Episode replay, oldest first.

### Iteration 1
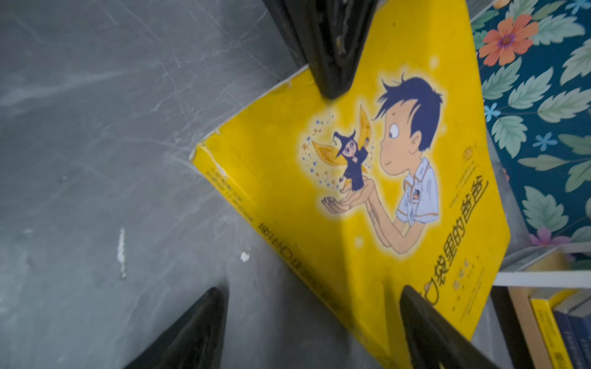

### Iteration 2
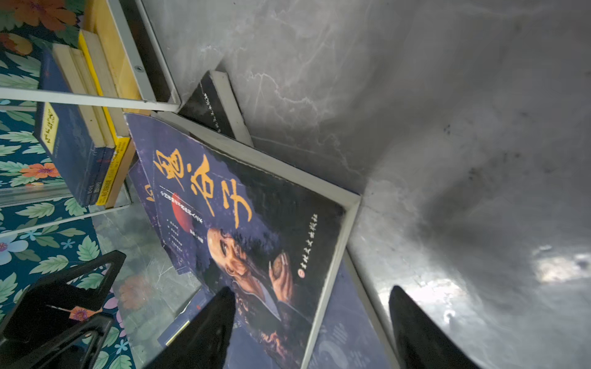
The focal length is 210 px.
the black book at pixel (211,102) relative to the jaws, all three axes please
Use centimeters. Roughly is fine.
8 centimetres to the left, 6 centimetres up and 12 centimetres forward to reach the black book at pixel (211,102).
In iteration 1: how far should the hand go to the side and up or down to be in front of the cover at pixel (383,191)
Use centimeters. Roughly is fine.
Jog 4 centimetres to the right and 3 centimetres up.
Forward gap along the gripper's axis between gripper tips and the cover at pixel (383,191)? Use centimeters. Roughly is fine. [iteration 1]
Approx. 4 centimetres.
